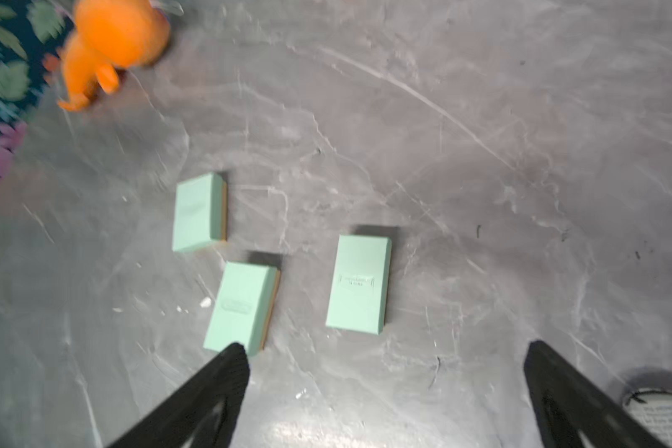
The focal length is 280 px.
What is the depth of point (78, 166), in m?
0.450
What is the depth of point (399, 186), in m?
0.312
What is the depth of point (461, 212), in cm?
28.7
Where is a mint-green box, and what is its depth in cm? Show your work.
Location: (356, 310)
Endpoints: (333, 279), (387, 286)
Size in the image = sqrt((387 - 333)^2 + (286 - 279)^2) = 54 px
Actual size: about 5.2 cm
Depth = focal length * actual size / size in the image = 280 * 5.2 / 54 = 27.0 cm
